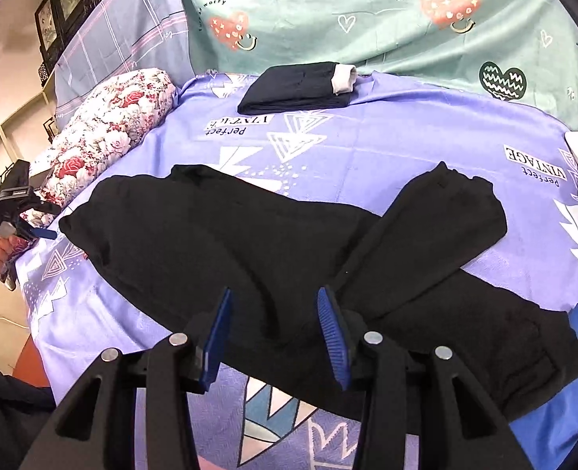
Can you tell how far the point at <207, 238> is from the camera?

roughly 24.1 centimetres

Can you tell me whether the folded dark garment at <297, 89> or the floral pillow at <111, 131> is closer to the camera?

the folded dark garment

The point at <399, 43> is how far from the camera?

roughly 37.7 centimetres

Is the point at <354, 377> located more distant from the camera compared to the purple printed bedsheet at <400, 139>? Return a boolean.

false

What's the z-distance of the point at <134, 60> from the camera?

roughly 61.0 centimetres

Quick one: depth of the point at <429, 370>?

roughly 6.4 centimetres

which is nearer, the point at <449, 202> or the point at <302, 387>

the point at <302, 387>

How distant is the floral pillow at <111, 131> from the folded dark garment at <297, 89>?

roughly 50.7 centimetres

